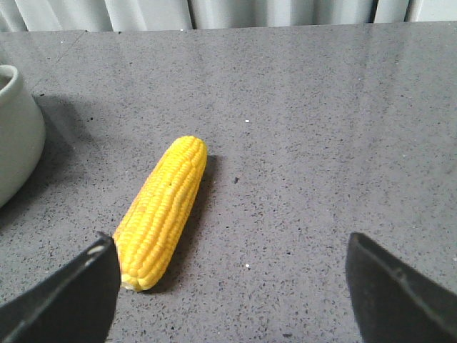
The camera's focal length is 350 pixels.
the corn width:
46 millimetres
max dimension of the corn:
152 millimetres
